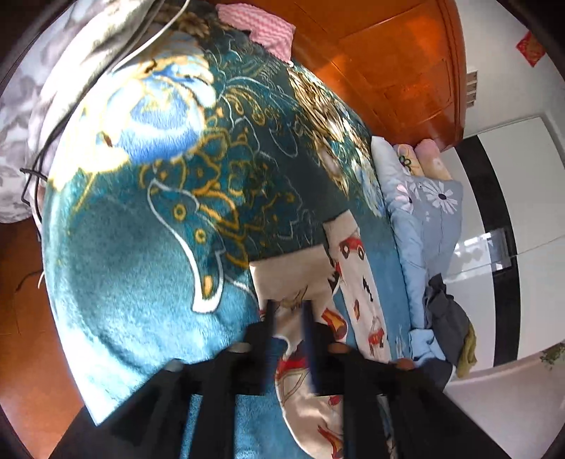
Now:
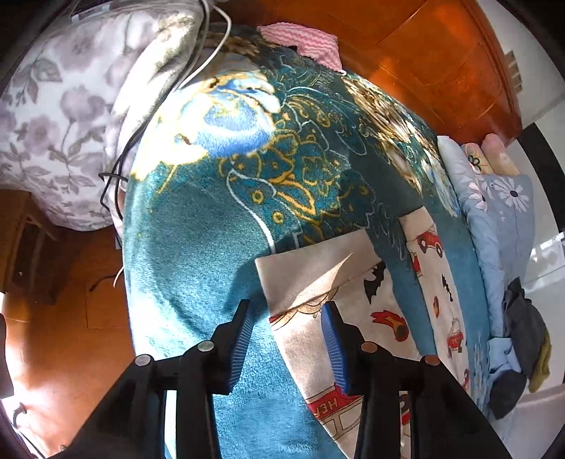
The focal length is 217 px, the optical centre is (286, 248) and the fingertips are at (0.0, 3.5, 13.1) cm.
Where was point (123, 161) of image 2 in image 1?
[44, 156]
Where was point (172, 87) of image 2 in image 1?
[105, 70]
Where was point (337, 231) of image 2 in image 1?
[260, 245]
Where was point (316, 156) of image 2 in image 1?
[245, 161]
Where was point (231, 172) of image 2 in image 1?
[152, 182]
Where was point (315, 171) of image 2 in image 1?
[242, 178]
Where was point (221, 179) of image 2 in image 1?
[142, 191]
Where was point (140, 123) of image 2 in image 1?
[65, 112]
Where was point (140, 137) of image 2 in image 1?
[62, 130]
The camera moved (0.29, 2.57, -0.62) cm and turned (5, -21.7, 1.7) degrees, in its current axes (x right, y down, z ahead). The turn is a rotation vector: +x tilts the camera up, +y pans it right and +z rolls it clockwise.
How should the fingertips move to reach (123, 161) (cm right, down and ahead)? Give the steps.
In image 1: (44, 156)
Lens distortion: too large to triangulate
Estimated depth ≈ 15.6 cm
Right of the camera ≈ -16.0 cm
Down from the camera ≈ -8.6 cm
Offset = (right, down, depth) - fingertips = (-16.0, -8.6, 15.6) - (0.0, 3.5, 13.1) = (-16.0, -12.1, 2.5) cm
Between the fingers? no
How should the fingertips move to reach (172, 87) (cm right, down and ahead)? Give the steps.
In image 1: (105, 70)
Lens distortion: too large to triangulate
Estimated depth ≈ 13.9 cm
Right of the camera ≈ -10.6 cm
Down from the camera ≈ -15.0 cm
Offset = (right, down, depth) - fingertips = (-10.6, -15.0, 13.9) - (0.0, 3.5, 13.1) = (-10.6, -18.5, 0.8) cm
Between the fingers? no
